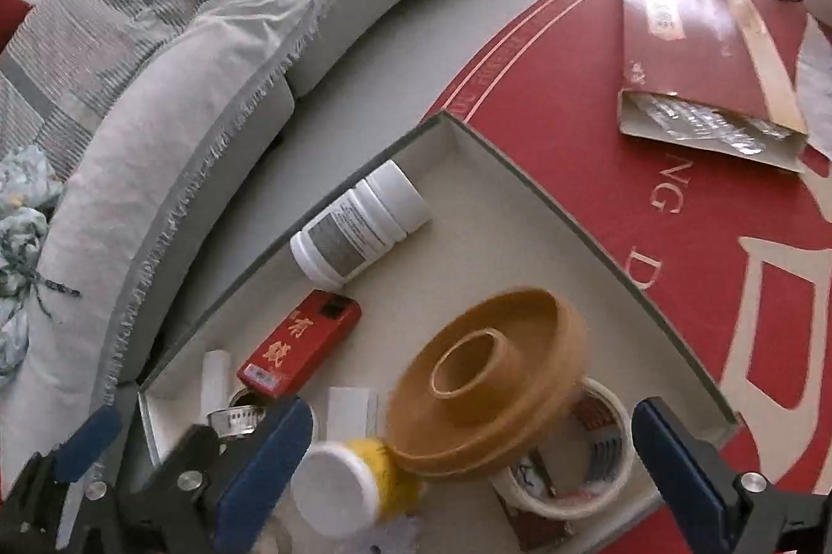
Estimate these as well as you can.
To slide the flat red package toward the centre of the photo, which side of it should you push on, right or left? right
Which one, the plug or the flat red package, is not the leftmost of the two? the flat red package
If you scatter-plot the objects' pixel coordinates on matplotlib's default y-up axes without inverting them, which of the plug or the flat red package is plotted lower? the flat red package
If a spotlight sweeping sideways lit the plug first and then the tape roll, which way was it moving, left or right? right
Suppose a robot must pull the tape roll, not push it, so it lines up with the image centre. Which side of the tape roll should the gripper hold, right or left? left
